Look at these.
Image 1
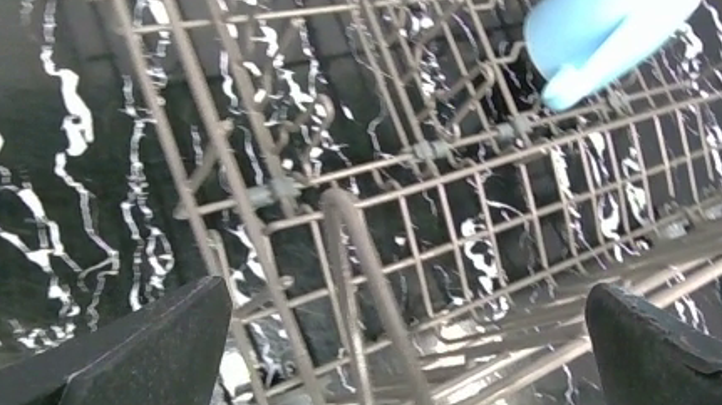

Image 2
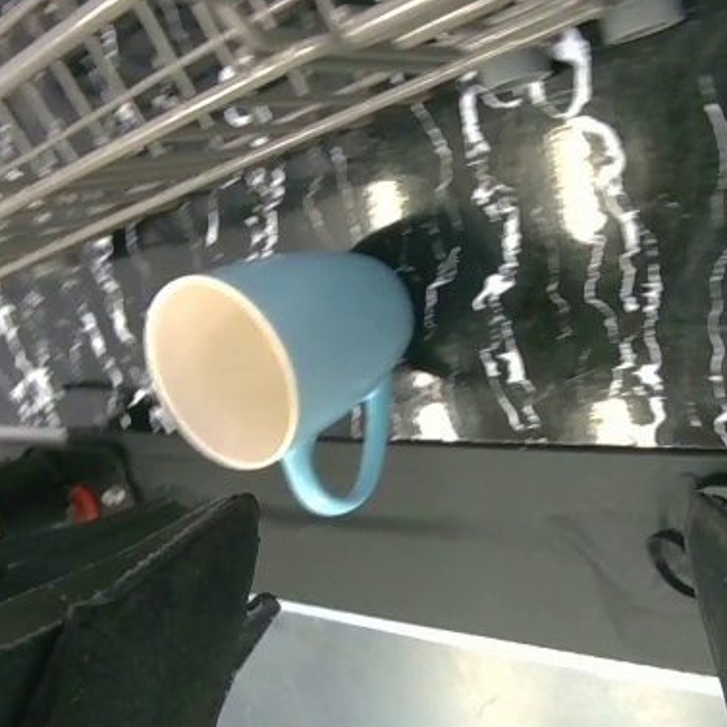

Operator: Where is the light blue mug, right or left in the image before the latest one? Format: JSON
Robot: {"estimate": "right"}
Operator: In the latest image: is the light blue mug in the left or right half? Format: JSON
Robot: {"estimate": "left"}
